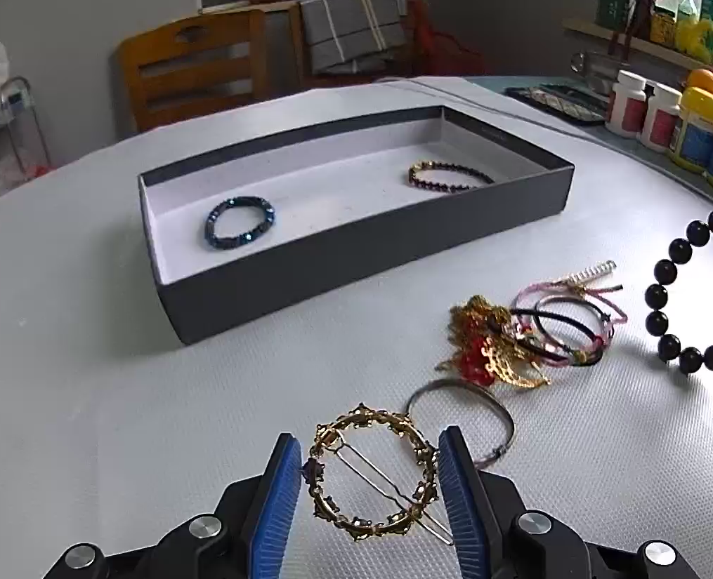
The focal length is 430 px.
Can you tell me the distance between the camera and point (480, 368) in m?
0.185

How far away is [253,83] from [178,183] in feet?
3.099

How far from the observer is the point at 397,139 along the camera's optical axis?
0.401 metres

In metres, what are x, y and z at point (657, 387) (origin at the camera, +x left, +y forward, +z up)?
(-0.155, 0.179, -0.046)

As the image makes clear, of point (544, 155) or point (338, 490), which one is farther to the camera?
point (544, 155)

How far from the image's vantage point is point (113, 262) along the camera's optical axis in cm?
28.5

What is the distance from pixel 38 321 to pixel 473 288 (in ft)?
0.940

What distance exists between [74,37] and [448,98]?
3.463ft

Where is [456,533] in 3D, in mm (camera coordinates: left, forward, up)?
(-22, 83, -54)

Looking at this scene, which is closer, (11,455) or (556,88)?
(11,455)

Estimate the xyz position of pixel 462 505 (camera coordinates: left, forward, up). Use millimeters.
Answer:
(-23, 82, -46)

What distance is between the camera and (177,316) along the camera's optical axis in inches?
7.91

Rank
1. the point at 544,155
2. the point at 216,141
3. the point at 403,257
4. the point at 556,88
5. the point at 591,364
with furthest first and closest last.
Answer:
the point at 556,88 → the point at 216,141 → the point at 544,155 → the point at 403,257 → the point at 591,364

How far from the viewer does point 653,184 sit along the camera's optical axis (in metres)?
0.375

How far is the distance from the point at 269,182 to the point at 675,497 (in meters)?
0.355

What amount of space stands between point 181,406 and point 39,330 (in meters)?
0.141

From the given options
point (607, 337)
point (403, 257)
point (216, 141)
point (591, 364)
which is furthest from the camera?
point (216, 141)

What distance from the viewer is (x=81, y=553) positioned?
58 millimetres

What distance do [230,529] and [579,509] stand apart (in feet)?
0.445

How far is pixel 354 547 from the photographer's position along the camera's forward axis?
0.441ft

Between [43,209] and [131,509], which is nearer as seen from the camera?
[131,509]

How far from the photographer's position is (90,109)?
3.327 feet

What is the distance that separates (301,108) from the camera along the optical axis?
0.542m
